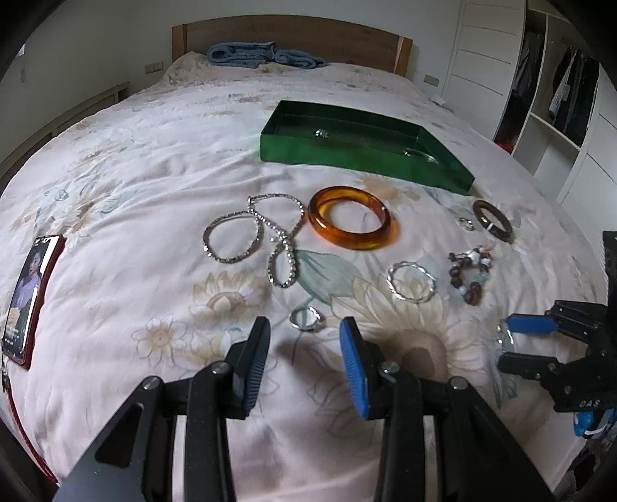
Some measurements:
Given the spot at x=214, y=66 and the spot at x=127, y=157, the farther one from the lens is the spot at x=214, y=66.
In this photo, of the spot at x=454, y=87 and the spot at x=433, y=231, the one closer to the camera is the spot at x=433, y=231.
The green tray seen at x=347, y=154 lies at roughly 25.7 cm from the camera.
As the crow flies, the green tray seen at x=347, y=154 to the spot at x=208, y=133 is 23.3 cm.
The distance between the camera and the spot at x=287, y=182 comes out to 23.8 cm.
